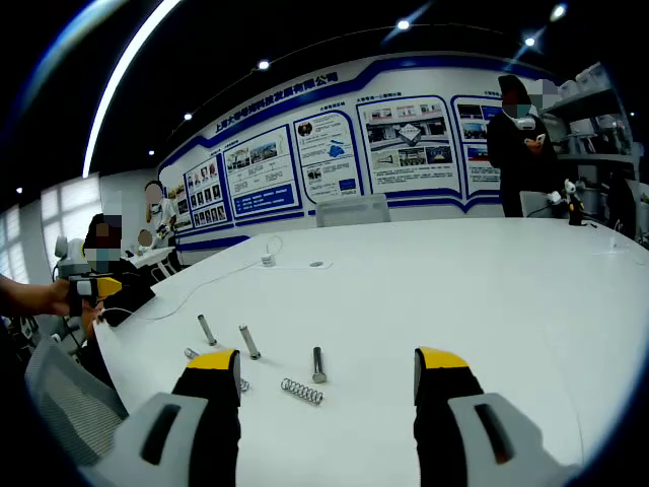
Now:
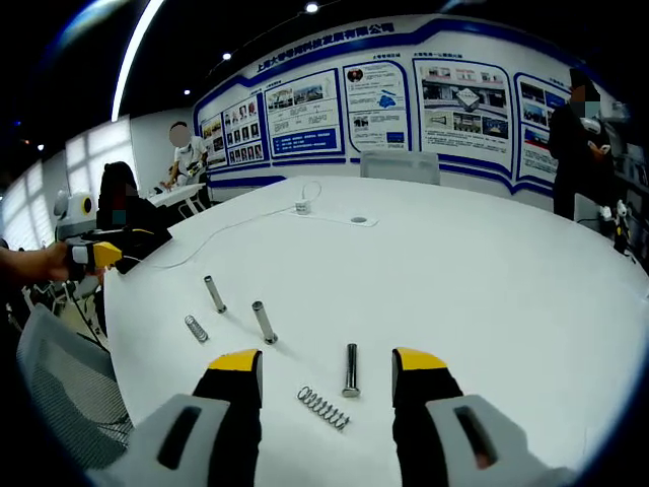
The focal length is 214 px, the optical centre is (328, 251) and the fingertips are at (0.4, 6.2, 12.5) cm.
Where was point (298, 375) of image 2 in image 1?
[279, 375]
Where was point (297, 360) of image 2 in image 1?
[278, 367]
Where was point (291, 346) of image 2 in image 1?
[272, 358]
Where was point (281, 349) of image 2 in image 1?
[264, 361]
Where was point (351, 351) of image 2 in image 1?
[317, 352]
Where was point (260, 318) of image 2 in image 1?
[246, 337]
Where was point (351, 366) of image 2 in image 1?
[317, 362]
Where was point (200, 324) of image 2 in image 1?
[196, 355]
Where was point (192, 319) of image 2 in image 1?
[190, 350]
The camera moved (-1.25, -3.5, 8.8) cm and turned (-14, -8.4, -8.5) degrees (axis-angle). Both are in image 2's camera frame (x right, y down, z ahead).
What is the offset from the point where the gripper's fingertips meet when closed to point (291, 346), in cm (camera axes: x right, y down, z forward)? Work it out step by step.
Same point in image 1: (272, 358)
Lens distortion: too large to triangulate
Depth ≈ 22.3 cm
Right of the camera ≈ -4.1 cm
Down from the camera ≈ 10.7 cm
From the fingertips = (right, down, depth) - fingertips = (-4.1, 10.7, 22.3) - (0.4, 6.2, 12.5) = (-4.5, 4.5, 9.8) cm
Would the fingertips close on that exact spot? no
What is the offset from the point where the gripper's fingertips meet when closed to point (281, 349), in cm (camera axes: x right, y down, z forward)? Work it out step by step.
Same point in image 1: (264, 361)
Lens distortion: too large to triangulate
Depth ≈ 21.9 cm
Right of the camera ≈ -5.3 cm
Down from the camera ≈ 11.0 cm
From the fingertips = (right, down, depth) - fingertips = (-5.3, 11.0, 21.9) - (0.4, 6.2, 12.5) = (-5.7, 4.8, 9.4) cm
Would the fingertips close on that exact spot? no
